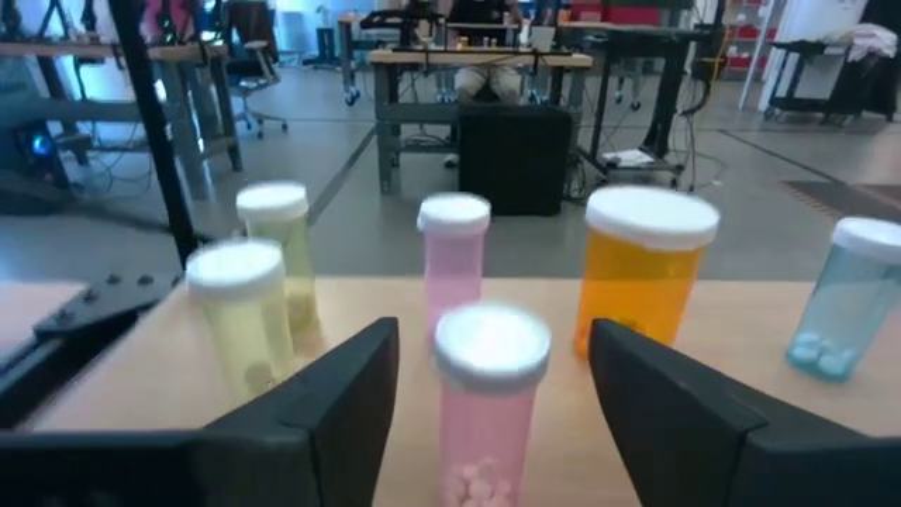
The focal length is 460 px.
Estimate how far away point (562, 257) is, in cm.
217.9
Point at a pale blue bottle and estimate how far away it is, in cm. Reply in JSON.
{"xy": [848, 295], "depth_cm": 17.0}
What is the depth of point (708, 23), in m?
2.55
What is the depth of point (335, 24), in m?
4.83
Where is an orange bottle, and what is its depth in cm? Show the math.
Pixel: (644, 275)
Edges: (584, 269), (696, 278)
Apparent span = √((696 − 584)² + (278 − 269)²) = 112 px
True span ≈ 4.0 cm
Depth = focal length × true span / apparent span = 460 × 4.0 / 112 = 16.4 cm
